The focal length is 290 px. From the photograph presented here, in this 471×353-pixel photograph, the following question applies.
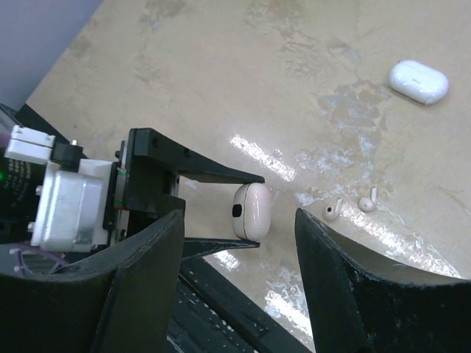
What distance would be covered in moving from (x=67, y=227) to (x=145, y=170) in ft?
0.277

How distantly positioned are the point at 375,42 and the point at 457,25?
9.7 centimetres

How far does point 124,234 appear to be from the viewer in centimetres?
21.1

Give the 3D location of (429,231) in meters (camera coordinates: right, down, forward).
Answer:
(0.209, 0.057, 0.318)

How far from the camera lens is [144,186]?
22.3cm

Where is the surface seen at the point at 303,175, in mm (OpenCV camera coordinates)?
(80, -7, 372)

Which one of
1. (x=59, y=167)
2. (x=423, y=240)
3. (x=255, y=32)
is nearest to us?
(x=59, y=167)

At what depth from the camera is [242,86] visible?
429 millimetres

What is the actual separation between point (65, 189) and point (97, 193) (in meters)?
0.015

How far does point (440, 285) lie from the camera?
0.044 m

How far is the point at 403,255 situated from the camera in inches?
12.58

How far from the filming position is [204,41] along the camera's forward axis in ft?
1.543

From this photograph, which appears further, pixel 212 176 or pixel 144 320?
pixel 212 176

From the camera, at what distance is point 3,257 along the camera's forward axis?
464mm

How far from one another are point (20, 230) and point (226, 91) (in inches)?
12.48

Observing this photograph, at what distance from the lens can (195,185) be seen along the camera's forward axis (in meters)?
0.411

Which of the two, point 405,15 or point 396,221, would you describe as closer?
point 396,221
